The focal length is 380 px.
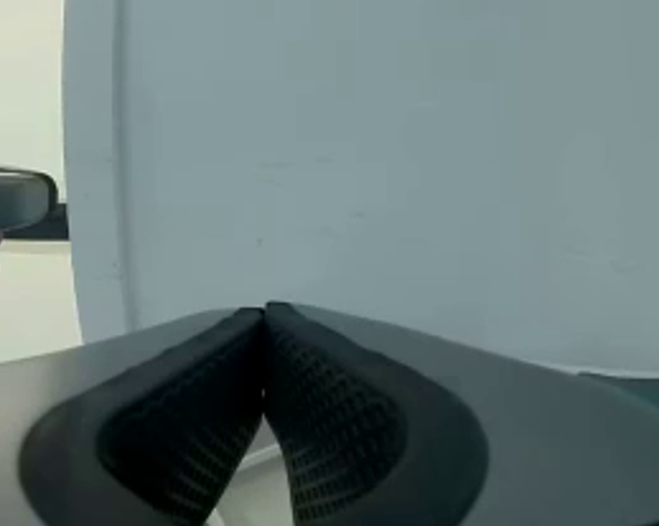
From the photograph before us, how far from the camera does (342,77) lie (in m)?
0.79

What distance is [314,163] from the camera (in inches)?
33.25

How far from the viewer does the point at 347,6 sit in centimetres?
73.6

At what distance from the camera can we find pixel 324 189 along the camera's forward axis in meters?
0.87

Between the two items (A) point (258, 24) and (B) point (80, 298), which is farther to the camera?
(B) point (80, 298)

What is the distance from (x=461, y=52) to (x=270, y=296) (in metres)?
0.77

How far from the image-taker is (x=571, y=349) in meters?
0.85

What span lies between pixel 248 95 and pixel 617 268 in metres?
0.83

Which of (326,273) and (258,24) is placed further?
(326,273)

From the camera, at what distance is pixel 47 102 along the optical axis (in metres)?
0.83

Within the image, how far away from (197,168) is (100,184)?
205 mm

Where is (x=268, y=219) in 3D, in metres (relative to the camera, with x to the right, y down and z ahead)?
(-0.135, -0.093, 0.860)

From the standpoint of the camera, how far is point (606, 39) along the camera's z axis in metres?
0.58

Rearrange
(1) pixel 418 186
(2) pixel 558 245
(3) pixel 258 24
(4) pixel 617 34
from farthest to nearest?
(1) pixel 418 186 > (2) pixel 558 245 > (3) pixel 258 24 > (4) pixel 617 34

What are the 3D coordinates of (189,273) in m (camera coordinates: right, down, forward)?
(-0.308, 0.034, 0.851)

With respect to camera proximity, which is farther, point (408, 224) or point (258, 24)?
point (408, 224)

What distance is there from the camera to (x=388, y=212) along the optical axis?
3.090 ft

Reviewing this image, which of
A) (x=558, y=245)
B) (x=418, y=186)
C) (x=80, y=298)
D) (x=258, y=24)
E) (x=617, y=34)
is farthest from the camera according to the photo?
(x=418, y=186)

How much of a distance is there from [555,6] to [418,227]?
0.61 meters

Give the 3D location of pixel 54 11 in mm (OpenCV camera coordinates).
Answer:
(-761, -635, 727)

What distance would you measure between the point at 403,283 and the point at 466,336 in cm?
29.3

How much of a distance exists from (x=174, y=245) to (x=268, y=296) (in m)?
0.25

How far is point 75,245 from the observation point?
718 mm
